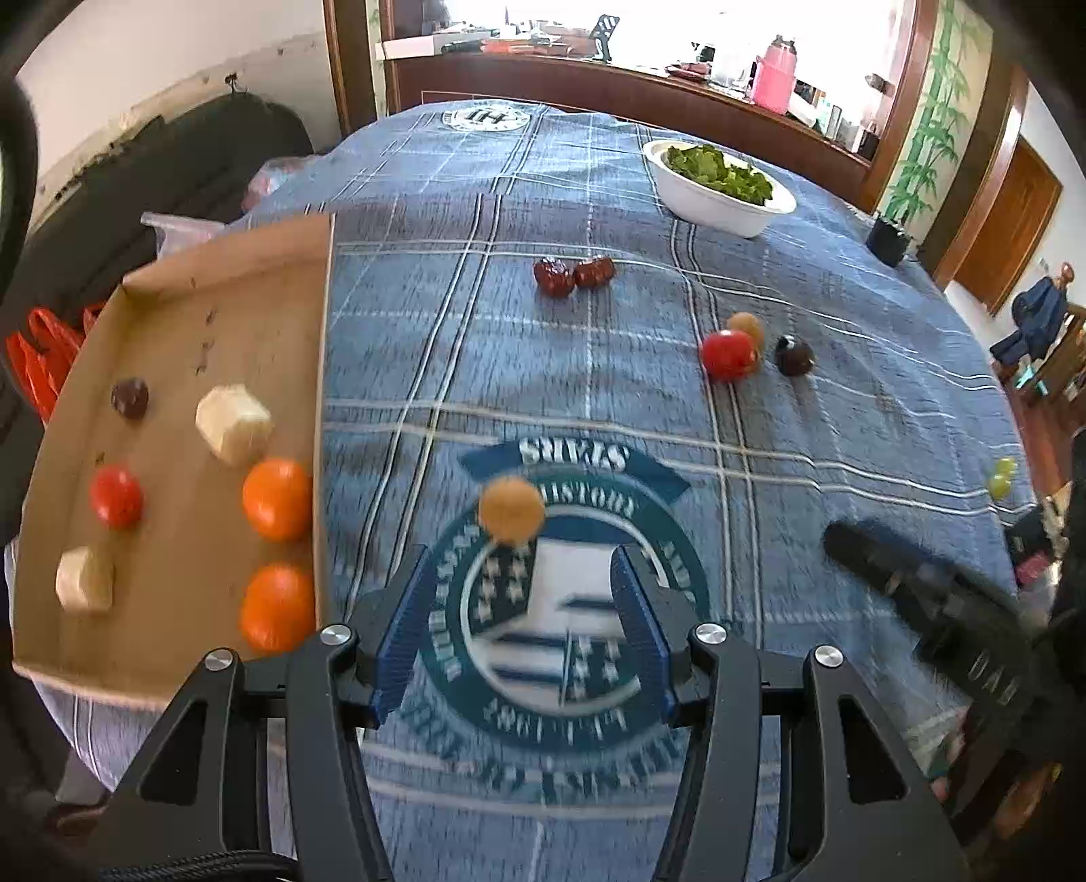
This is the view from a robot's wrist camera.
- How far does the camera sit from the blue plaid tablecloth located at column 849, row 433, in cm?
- It's about 20 centimeters away.
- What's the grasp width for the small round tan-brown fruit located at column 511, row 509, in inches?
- That'd be about 1 inch.
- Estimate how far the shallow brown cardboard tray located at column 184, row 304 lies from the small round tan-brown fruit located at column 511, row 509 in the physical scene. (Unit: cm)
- Just about 30 centimeters.
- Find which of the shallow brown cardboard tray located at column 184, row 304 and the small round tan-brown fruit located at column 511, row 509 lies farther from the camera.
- The shallow brown cardboard tray is further.
